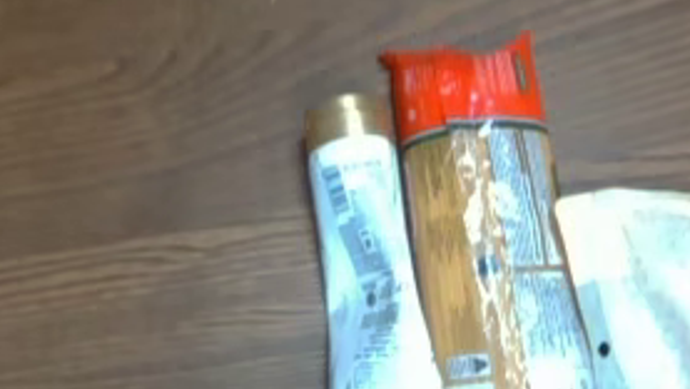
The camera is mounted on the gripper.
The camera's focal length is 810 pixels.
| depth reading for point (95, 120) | 49.4 centimetres |
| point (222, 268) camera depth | 46.8 centimetres |
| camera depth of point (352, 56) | 50.6 centimetres |
